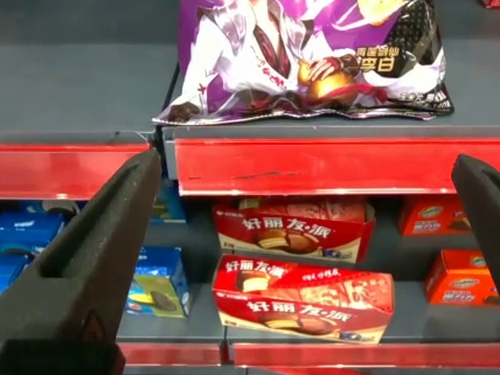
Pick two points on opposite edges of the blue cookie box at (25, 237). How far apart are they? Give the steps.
Actual size: about 5.5 cm
Opposite edges: (25, 251), (26, 212)
Size in pixels = sqrt((26 - 25)^2 + (251 - 212)^2) = 39 px
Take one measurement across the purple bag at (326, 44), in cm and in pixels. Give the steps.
Actual size: about 15.6 cm
Opposite edges: (179, 44), (441, 44)
Size in pixels = 441 - 179 = 262 px
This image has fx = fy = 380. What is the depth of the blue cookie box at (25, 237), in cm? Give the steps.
Depth = focal length * actual size / size in pixels = 380 * 5.5 / 39 = 53.6 cm
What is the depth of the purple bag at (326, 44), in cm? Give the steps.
Depth = focal length * actual size / size in pixels = 380 * 15.6 / 262 = 22.6 cm
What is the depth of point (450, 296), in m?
0.555
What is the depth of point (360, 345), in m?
0.535
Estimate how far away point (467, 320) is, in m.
0.554
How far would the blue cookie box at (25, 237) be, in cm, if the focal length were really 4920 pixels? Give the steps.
Depth = focal length * actual size / size in pixels = 4920 * 5.5 / 39 = 693.8 cm
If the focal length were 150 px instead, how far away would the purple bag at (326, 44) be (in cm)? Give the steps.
Depth = focal length * actual size / size in pixels = 150 * 15.6 / 262 = 8.9 cm
